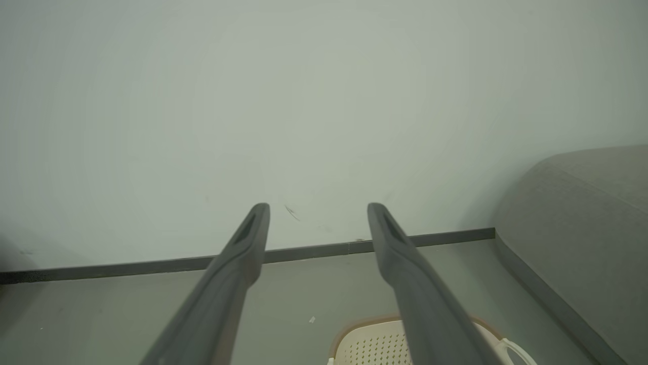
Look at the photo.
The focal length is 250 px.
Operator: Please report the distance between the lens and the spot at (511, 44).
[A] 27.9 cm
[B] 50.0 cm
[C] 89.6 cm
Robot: [B]
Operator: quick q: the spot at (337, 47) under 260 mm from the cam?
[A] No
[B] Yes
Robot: [A]
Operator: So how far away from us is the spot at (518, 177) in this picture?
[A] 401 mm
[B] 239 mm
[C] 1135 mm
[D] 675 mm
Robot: [D]
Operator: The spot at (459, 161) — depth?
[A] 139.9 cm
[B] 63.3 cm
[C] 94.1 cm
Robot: [B]
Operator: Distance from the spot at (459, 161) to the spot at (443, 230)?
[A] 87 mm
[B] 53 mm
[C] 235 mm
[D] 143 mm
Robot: [C]
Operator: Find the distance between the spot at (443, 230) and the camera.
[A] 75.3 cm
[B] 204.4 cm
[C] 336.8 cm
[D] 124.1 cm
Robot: [A]
